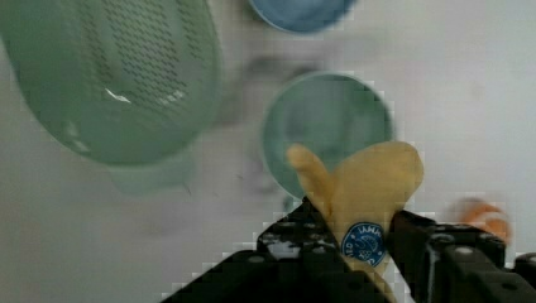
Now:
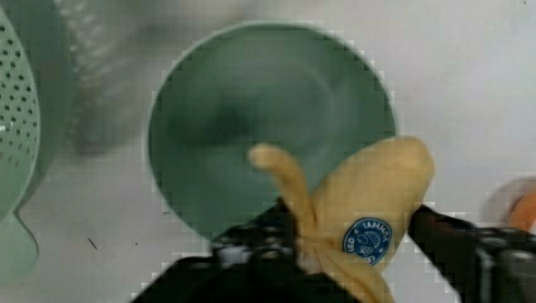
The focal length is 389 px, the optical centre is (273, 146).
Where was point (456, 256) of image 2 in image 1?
on the gripper
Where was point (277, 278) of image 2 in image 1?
on the gripper
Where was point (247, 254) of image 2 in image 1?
on the gripper
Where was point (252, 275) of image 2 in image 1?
on the gripper
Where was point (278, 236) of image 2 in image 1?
on the gripper
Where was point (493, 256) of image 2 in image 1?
on the gripper
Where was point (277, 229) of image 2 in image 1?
on the gripper
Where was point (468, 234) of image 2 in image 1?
on the gripper
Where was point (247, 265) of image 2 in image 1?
on the gripper
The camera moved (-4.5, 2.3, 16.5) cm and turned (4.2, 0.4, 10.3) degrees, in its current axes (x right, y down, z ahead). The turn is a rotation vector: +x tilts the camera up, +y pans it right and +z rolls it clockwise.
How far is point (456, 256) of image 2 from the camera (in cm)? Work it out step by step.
Same point in image 1: it moves with the camera, so can't triangulate
Depth ~ 13.3 cm
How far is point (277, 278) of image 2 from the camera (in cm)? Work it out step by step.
Same point in image 1: it moves with the camera, so can't triangulate
Depth ~ 9.6 cm
